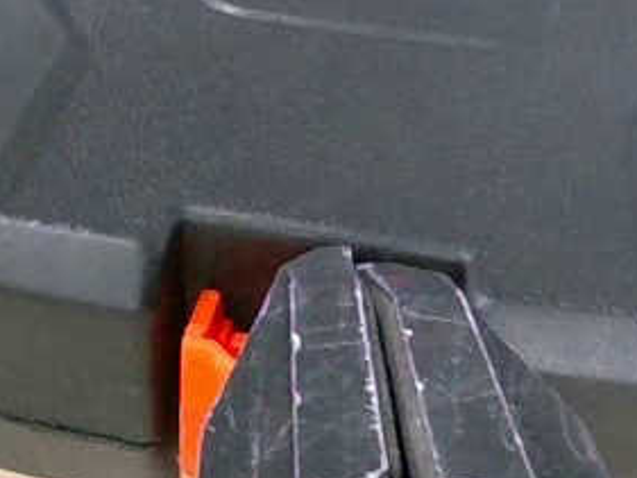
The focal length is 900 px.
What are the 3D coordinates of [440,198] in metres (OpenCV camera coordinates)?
(0.015, -0.005, 0.114)

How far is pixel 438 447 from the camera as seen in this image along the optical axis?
0.064m

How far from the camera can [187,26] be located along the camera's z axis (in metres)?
0.134

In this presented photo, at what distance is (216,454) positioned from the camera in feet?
0.217

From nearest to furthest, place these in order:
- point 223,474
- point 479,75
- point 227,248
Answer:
point 223,474 < point 227,248 < point 479,75

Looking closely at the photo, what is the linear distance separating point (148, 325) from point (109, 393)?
1.7 centimetres

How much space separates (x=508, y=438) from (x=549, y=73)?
8.1cm

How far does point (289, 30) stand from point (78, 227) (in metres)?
0.048

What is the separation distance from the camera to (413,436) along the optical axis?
0.220 ft

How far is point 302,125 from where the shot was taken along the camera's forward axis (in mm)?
121

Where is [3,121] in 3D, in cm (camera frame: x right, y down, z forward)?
(-4.1, -1.5, 11.6)

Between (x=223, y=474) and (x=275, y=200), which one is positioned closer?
(x=223, y=474)

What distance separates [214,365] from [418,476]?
0.049m

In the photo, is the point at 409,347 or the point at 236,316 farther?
the point at 236,316

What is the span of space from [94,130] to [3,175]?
0.013 metres

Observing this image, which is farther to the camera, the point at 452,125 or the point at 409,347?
the point at 452,125

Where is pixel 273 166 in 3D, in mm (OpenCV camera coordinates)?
(-6, -9, 115)

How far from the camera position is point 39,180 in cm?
11.1

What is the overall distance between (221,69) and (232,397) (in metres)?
0.066

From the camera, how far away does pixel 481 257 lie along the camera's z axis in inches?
4.23

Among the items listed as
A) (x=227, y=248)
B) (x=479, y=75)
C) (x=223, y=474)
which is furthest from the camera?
(x=479, y=75)

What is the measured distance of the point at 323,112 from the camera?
0.123 m

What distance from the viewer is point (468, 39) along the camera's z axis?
0.453 feet
